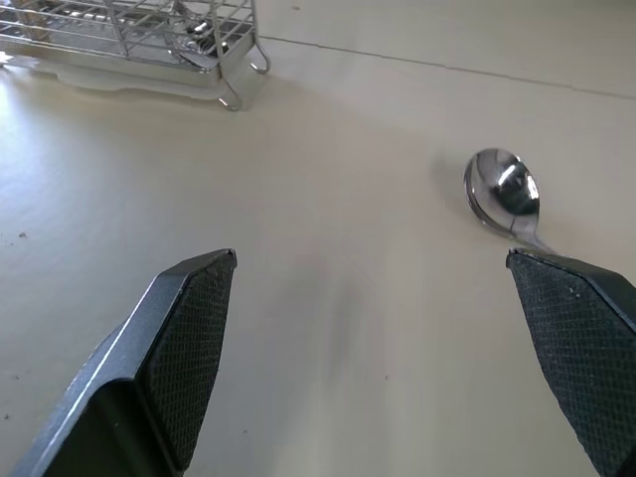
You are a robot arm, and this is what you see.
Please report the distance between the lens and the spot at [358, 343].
From where the picture was taken, the spot at [358, 343] is about 16.3 centimetres away.
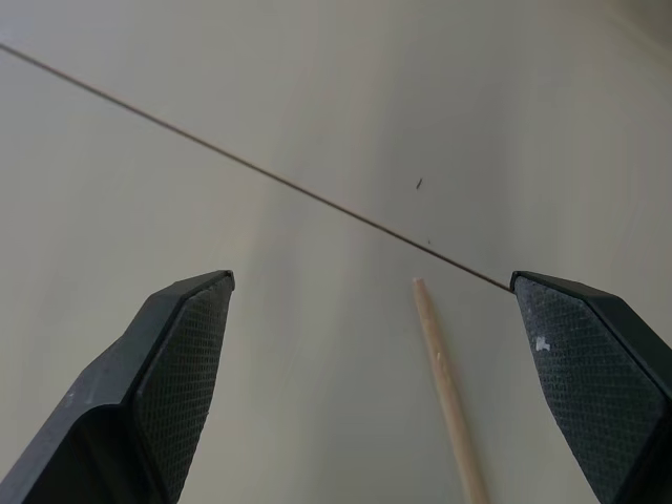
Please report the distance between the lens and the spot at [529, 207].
From where the picture was taken, the spot at [529, 207] is about 16.5 centimetres away.
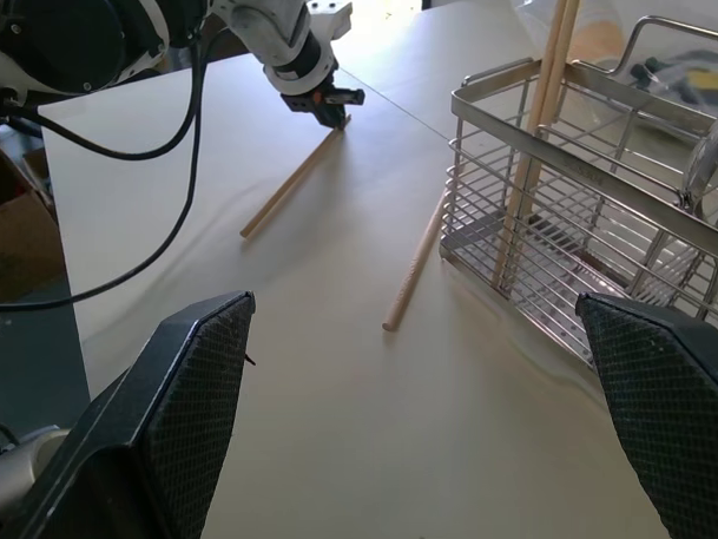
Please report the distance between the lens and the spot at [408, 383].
From where the picture was taken, the spot at [408, 383] is about 30.0 centimetres away.
